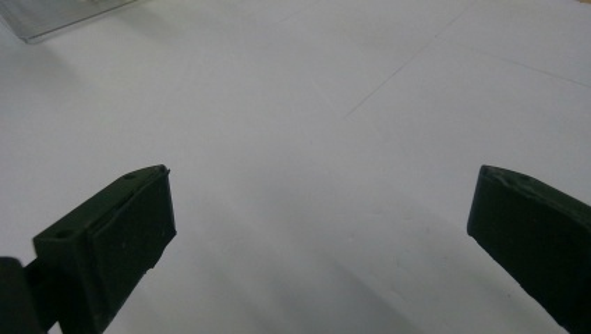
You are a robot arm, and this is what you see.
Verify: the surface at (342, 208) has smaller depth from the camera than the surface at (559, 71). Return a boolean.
true
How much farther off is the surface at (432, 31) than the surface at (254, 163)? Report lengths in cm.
approx. 9.2 centimeters
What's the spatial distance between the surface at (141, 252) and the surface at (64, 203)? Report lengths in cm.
approx. 11.0 centimeters
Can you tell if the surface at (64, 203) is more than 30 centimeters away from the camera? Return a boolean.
false
